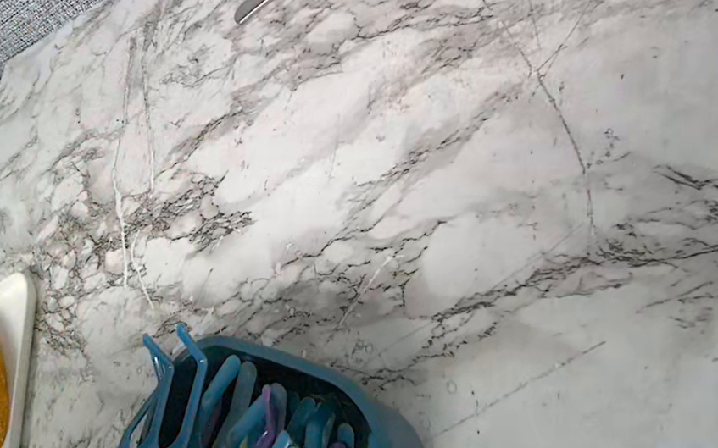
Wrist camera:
Looking at this photo, what's the depth of the surface at <75, 430> (centimeters)? No need to be exact.
46 centimeters
distance camera the surface at <653, 360>
Report lengths in centimeters. No need to be exact.
26 centimeters
Camera distance of the surface at <477, 244> (centimeters)? No need to be exact.
32 centimeters
Please tell me whether the surface at <314, 397> or the surface at <368, 95> is farther from the camera.
The surface at <368, 95>
How far does the camera sit from the surface at <102, 185> (centimeters)? No need to be exact.
56 centimeters
Distance of the surface at <545, 212> from the lens (centimeters)? No need to be exact.
31 centimeters
In three-dimensional space, how far apart are the surface at <314, 397> and the surface at <102, 185> (centimeters)? No need to be exact.
37 centimeters
Checking: how far is the surface at <75, 430> from the surface at <368, 95> (centimeters)? No need to be exact.
35 centimeters
